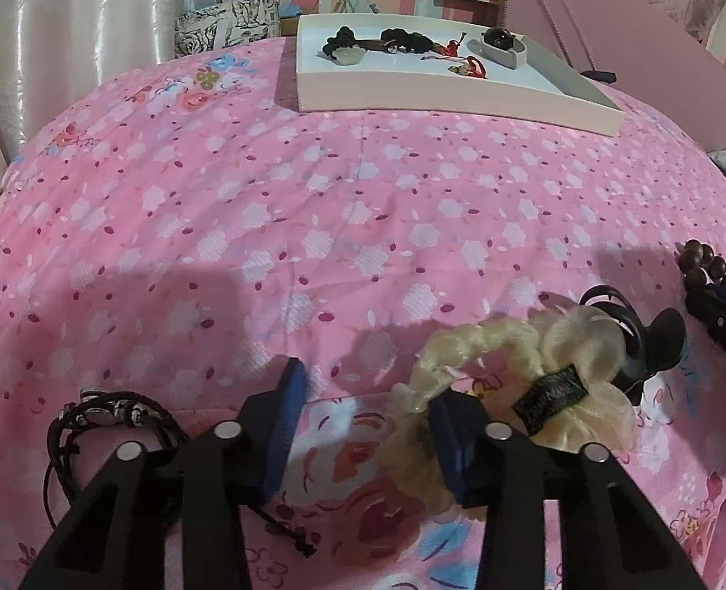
I'd like the distance from the camera to the cream scrunchie at pixel (527, 373).
About 4.1 inches.
Looking at this photo, is pixel (176, 395) farther from the camera than the white tray at pixel (417, 92)? Write 1 for yes and 0 for no.
0
Which is closer: the bed at pixel (307, 219), pixel (254, 392)?
Pixel (254, 392).
the depth at pixel (308, 412)?
About 4.6 inches.
how much behind pixel (266, 533) is pixel (349, 343)
About 1.6 inches.
Guess how far pixel (562, 153) is from the lens.
About 8.9 inches.
Tell me the distance from the viewpoint to pixel (591, 248).
About 6.7 inches.
Estimate how far the white tray at pixel (417, 92) lies from the cream scrunchie at pixel (527, 373) in the physical scene.
About 8.6 inches.
